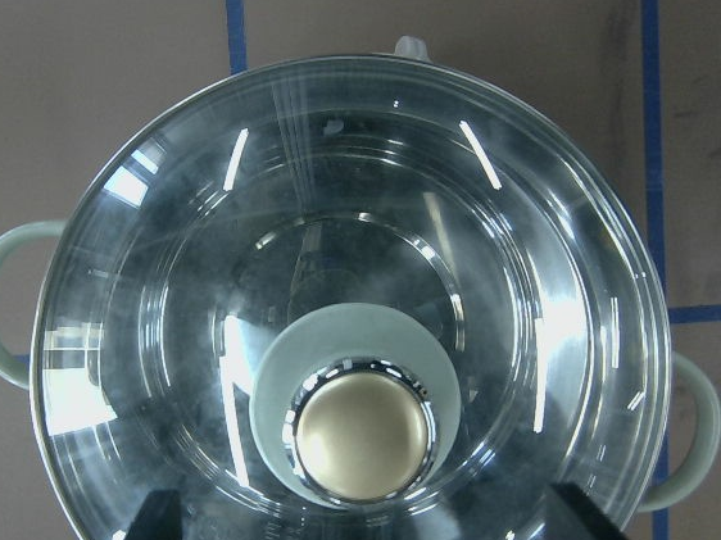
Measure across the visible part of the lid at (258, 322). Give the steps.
Real span ≈ 23.5 cm
Edge pixels: (37, 322), (666, 322)
Span in the image = 666 − 37 = 629 px
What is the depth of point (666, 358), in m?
0.219
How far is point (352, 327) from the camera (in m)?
0.183
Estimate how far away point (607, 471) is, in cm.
23.3
